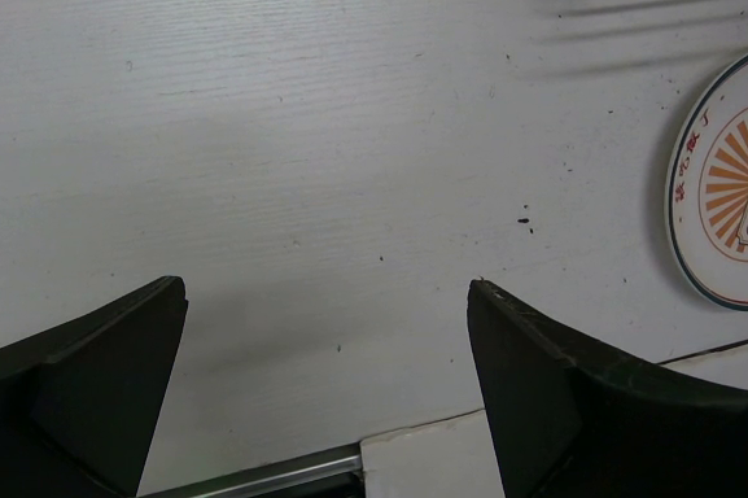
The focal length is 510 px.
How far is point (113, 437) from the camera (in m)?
0.105
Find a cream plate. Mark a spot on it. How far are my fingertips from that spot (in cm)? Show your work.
Where the fingertips would meet: pixel (323, 290), depth ~ 14.9 cm
Cream plate: pixel (716, 188), depth ~ 33.9 cm
Forward = object depth - fingertip depth = 33.9 - 14.9 = 19.0 cm
Right of the fingertips ~ 25.8 cm
Down from the fingertips ~ -4.7 cm
Straight-line distance = sqrt(forward**2 + right**2 + down**2) = sqrt(19.0**2 + 25.8**2 + (-4.7)**2) = 32.4 cm
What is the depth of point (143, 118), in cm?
25.3
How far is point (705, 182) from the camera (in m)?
0.337
